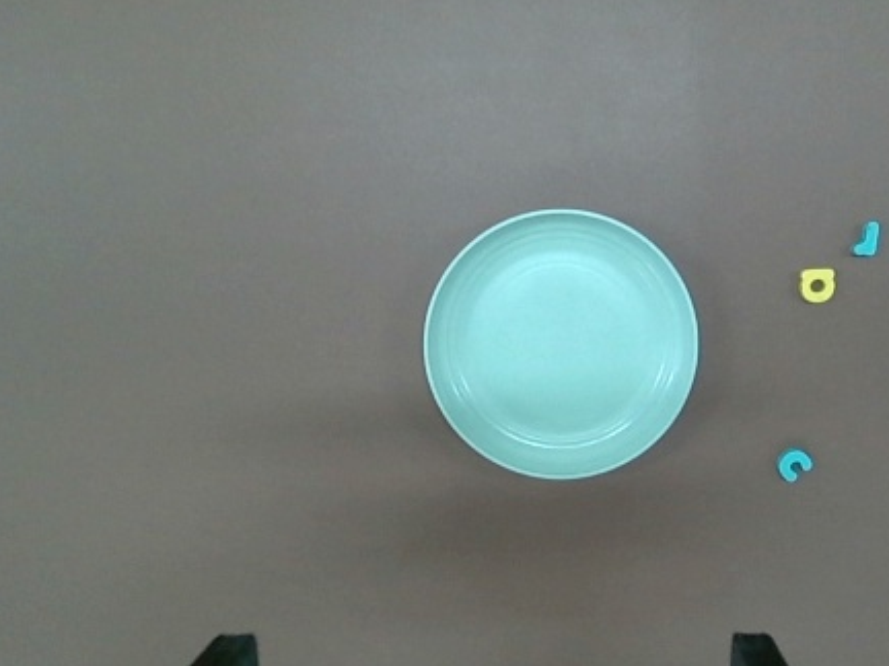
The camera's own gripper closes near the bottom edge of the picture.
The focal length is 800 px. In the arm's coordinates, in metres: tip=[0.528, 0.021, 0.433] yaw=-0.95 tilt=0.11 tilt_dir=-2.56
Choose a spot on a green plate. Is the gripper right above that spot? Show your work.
Green plate: at (562, 321)
Going straight down, the gripper lands at: (535, 319)
Offset right in the image ≈ 0.020 m
Offset up in the image ≈ -0.002 m
Image right, in the arm's axes = (cos(yaw), sin(yaw)) = (cos(-0.95), sin(-0.95)) = (0.582, -0.813)
Image up, in the arm's axes = (-sin(yaw), cos(yaw)) = (0.813, 0.582)
Move = offset right * image right + offset up * image up = 0.020 * (0.582, -0.813) + (-0.002) * (0.813, 0.582) = (0.010, -0.017) m
Goal = tip + move = (0.528, 0.021) + (0.010, -0.017) = (0.538, 0.004) m
Length of the move = sqrt(0.010^2 + (-0.017)^2) = 0.01972 m
Lined up (within 0.02 m)? 0.01972 < 0.02, so yes
